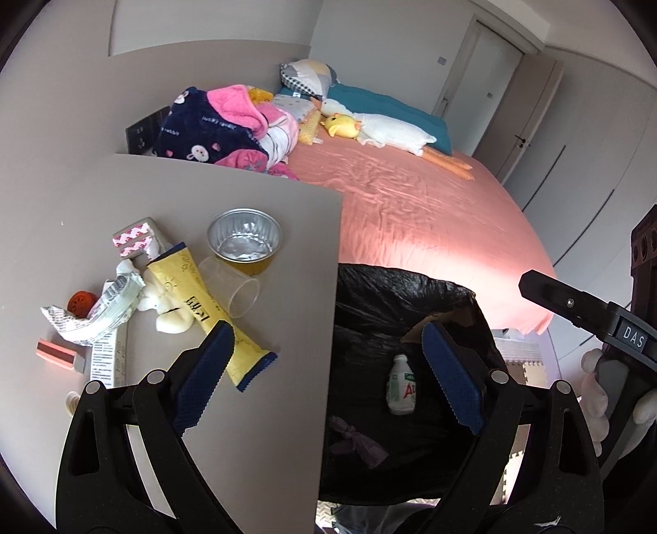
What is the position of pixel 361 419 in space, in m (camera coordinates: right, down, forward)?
(0.065, 0.320, 0.440)

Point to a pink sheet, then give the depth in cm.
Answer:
[414,206], 103.5 cm

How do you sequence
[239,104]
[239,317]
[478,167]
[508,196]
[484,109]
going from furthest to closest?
[484,109] → [478,167] → [508,196] → [239,104] → [239,317]

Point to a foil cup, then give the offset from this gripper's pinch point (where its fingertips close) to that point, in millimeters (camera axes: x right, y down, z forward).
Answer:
(245, 240), offset (-102, -61, 166)

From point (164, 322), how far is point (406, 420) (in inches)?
19.32

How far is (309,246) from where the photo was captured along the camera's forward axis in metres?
0.318

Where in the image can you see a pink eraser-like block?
(61,355)

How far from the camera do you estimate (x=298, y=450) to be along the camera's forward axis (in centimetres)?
16.5

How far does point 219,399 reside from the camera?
176 mm

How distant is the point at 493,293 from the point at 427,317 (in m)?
0.697

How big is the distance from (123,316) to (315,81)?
182.3 cm

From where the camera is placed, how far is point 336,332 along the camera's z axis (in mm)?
522

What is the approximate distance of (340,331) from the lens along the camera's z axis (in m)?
0.526

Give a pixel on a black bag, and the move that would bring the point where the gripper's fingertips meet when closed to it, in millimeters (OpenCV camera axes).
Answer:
[394, 295], offset (123, 29, 335)

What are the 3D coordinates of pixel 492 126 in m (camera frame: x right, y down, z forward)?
(2.072, -1.723, 2.390)

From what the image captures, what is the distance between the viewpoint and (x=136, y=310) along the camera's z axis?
19.8 centimetres

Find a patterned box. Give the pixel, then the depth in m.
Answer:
(138,238), 0.232 m

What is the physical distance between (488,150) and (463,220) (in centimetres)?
226.2

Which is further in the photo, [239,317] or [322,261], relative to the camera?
[322,261]

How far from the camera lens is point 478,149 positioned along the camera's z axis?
271.6 centimetres

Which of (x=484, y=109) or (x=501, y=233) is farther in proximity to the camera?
(x=484, y=109)

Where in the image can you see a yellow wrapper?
(205,303)

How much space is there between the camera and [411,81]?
7.213 feet
